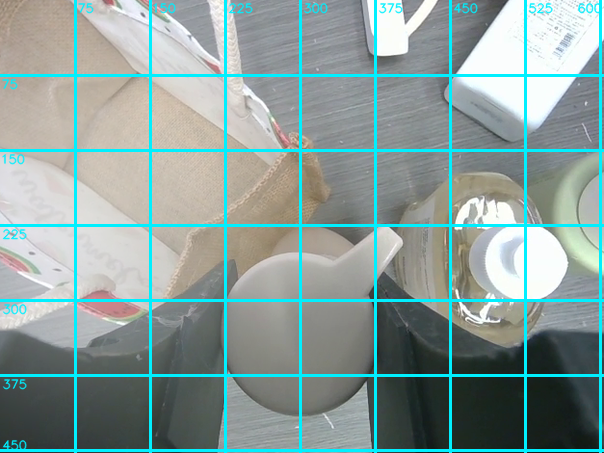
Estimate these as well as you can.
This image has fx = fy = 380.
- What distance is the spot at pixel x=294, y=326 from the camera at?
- 10.8 cm
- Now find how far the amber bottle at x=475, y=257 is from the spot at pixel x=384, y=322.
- 8.1 cm
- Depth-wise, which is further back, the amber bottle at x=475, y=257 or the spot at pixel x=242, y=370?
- The amber bottle at x=475, y=257
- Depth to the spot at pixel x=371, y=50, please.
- 32.3 cm
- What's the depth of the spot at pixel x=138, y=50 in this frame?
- 27.1 cm
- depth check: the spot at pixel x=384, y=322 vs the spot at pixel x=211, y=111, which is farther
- The spot at pixel x=211, y=111
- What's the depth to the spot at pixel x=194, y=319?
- 8.9 cm
